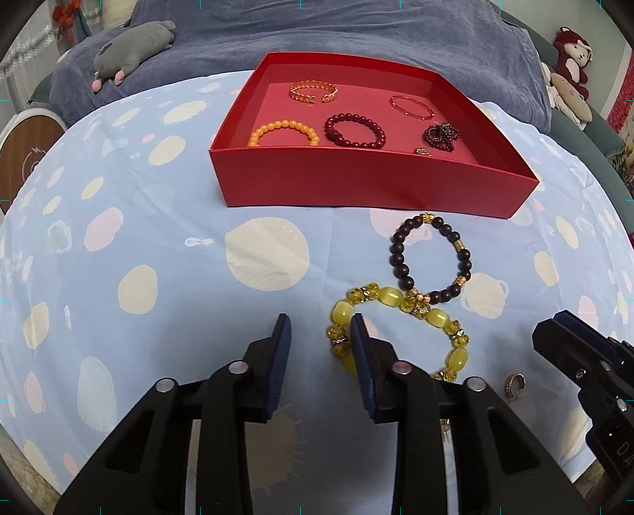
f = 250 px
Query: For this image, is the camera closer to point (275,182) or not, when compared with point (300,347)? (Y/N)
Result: N
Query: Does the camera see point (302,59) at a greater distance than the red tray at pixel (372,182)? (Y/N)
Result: Y
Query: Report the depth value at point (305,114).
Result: Around 23.4 centimetres.
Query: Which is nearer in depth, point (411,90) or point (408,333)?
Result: Point (408,333).
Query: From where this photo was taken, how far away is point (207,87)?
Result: It's 29.1 centimetres away.
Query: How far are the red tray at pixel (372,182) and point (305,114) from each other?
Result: Roughly 14.4 centimetres.
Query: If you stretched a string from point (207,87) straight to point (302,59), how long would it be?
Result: Best guess: 15.4 centimetres.
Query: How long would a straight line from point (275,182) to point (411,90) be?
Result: About 29.0 centimetres apart.
